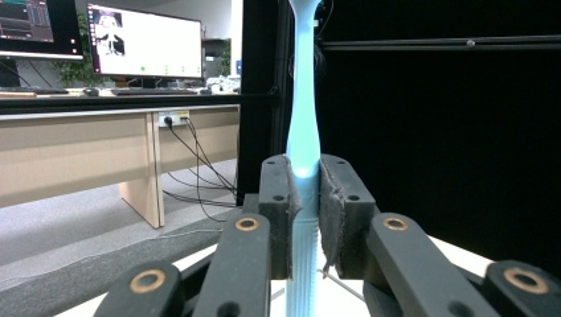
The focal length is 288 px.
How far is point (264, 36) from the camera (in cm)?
124.0
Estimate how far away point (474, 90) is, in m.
0.91
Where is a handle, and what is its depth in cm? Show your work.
Location: (304, 164)
Edges: (289, 158), (319, 158)
Size in pixels = 319 − 289 = 30 px
Real size ≈ 1.0 cm
Depth = focal length × real size ÷ size in pixels = 288 × 1.0 ÷ 30 = 9.6 cm
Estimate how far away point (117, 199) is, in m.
1.91
